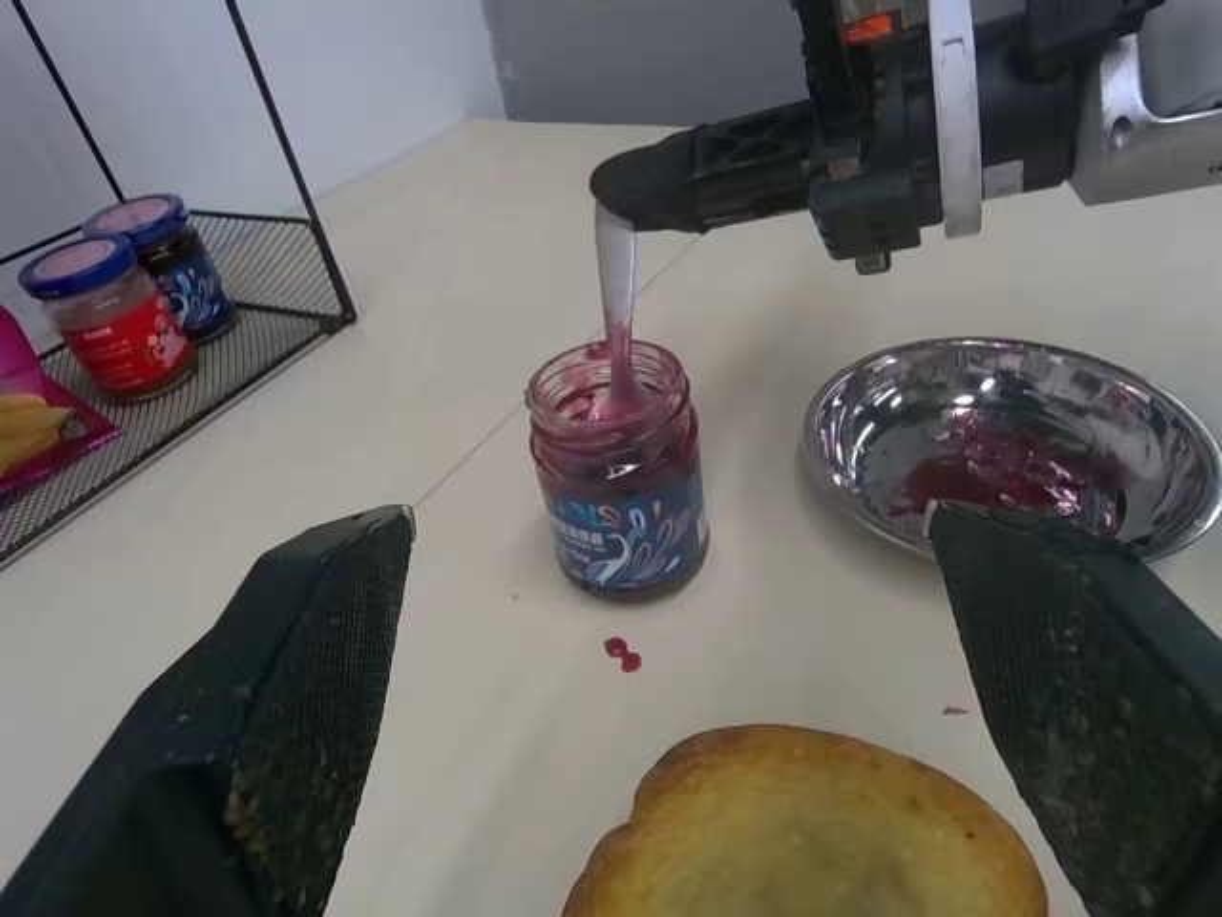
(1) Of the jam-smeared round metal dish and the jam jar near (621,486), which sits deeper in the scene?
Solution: The jam-smeared round metal dish.
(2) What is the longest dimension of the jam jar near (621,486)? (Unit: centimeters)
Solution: 9cm.
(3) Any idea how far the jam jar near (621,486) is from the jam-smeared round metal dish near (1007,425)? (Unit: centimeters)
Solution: 17cm.
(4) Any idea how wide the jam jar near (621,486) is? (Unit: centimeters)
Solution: 5cm.
